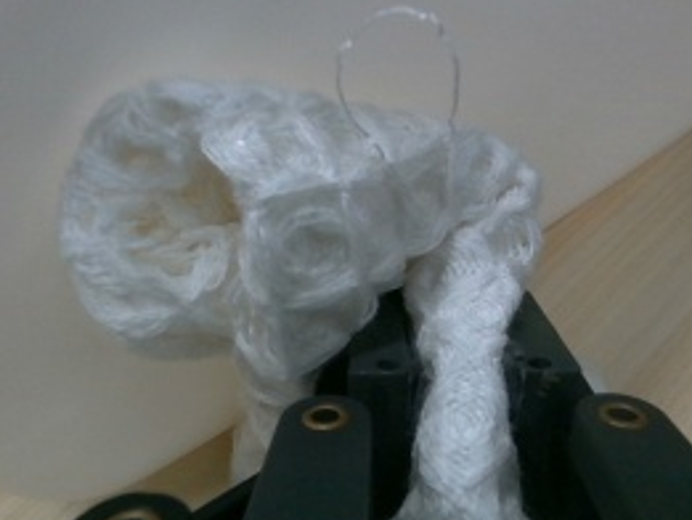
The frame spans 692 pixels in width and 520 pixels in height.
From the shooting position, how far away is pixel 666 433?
0.062 metres

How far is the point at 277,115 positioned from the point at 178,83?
0.013 meters

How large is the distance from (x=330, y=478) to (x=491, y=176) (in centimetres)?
5.4

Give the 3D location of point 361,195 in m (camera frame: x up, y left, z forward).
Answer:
(0.009, -0.002, 0.079)

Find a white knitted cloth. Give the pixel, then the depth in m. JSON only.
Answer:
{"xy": [295, 256], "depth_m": 0.080}

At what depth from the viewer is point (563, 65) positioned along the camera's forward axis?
0.419ft

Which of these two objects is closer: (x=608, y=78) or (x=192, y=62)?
(x=192, y=62)

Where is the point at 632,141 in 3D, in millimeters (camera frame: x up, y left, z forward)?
(36, -87, 169)

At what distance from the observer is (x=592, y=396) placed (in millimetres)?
70

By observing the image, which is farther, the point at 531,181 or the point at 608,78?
the point at 608,78

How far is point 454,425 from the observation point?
0.072 m

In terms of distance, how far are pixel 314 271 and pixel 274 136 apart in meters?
0.019

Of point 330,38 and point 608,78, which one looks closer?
point 330,38

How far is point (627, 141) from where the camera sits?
0.549ft

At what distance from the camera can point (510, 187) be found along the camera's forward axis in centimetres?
9.3

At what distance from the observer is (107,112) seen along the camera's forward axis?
0.261 ft

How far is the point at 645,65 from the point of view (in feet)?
0.496
